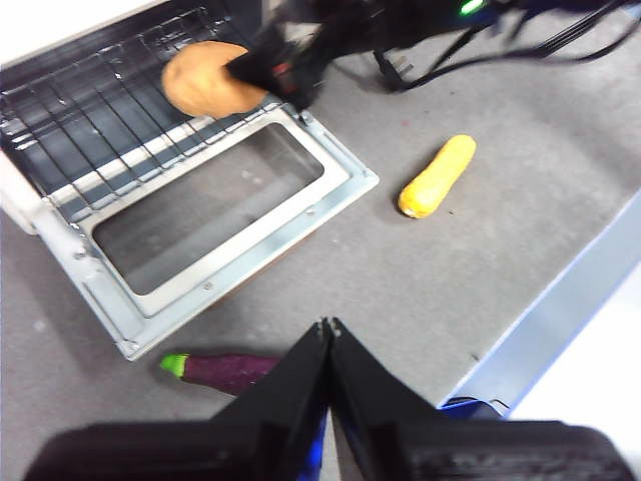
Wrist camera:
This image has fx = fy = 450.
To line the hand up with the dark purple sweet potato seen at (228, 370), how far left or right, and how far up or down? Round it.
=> 8 cm left; 16 cm down
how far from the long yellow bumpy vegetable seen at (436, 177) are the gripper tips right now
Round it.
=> ~40 cm
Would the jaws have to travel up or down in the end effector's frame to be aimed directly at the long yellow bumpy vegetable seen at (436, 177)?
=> down
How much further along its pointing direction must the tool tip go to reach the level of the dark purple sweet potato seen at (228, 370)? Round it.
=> ~22 cm
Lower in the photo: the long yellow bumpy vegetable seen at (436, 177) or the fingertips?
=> the fingertips
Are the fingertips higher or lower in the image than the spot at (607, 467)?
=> higher
